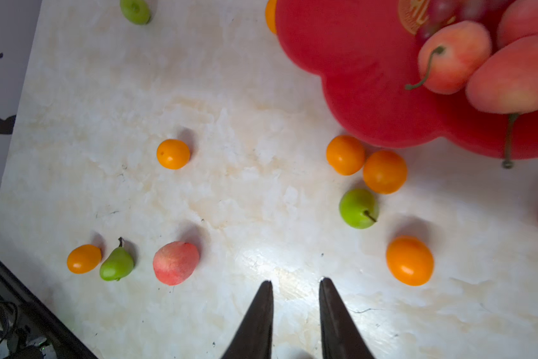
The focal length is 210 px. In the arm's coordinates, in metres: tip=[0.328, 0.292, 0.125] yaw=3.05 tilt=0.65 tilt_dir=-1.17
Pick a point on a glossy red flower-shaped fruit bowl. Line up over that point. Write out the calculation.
Glossy red flower-shaped fruit bowl: pixel (345, 37)
Going straight down, the gripper lands at: (333, 238)
Gap right in the image ≈ 0.017 m
Gap up in the image ≈ 0.167 m
Image right, in the arm's axes = (cos(yaw), sin(yaw)) = (cos(3.05), sin(3.05)) = (-0.996, 0.091)
Image up, in the arm's axes = (-sin(yaw), cos(yaw)) = (-0.091, -0.996)
Move = gap right × image right + gap up × image up = 0.017 × (-0.996, 0.091) + 0.167 × (-0.091, -0.996) = (-0.032, -0.165) m
Target = tip + move = (0.328, 0.292) + (-0.032, -0.165) = (0.296, 0.127) m
Length of the move = √((-0.032)² + (-0.165)²) = 0.168 m
Lined up before moving (within 0.02 m)? 0.168 ≥ 0.02, so no
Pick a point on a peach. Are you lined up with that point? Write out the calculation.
Peach: pixel (526, 76)
Going straight down, the gripper lands at: (333, 238)
Gap right in the image ≈ 0.115 m
Gap up in the image ≈ 0.098 m
Image right, in the arm's axes = (cos(yaw), sin(yaw)) = (cos(3.05), sin(3.05)) = (-0.996, 0.091)
Image up, in the arm's axes = (-sin(yaw), cos(yaw)) = (-0.091, -0.996)
Move = gap right × image right + gap up × image up = 0.115 × (-0.996, 0.091) + 0.098 × (-0.091, -0.996) = (-0.123, -0.087) m
Target = tip + move = (0.328, 0.292) + (-0.123, -0.087) = (0.205, 0.205) m
Length of the move = √((-0.123)² + (-0.087)²) = 0.151 m
Lined up (within 0.02 m)? 0.151 ≥ 0.02, so no
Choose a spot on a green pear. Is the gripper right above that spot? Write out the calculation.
Green pear: pixel (115, 268)
Going straight down, the gripper lands at: (333, 238)
Gap right in the image ≈ -0.253 m
Gap up in the image ≈ -0.044 m
Image right, in the arm's axes = (cos(yaw), sin(yaw)) = (cos(3.05), sin(3.05)) = (-0.996, 0.091)
Image up, in the arm's axes = (-sin(yaw), cos(yaw)) = (-0.091, -0.996)
Move = gap right × image right + gap up × image up = -0.253 × (-0.996, 0.091) + (-0.044) × (-0.091, -0.996) = (0.256, 0.021) m
Target = tip + move = (0.328, 0.292) + (0.256, 0.021) = (0.584, 0.313) m
Length of the move = √(0.256² + 0.021²) = 0.257 m
Lined up (within 0.02 m)? 0.257 ≥ 0.02, so no
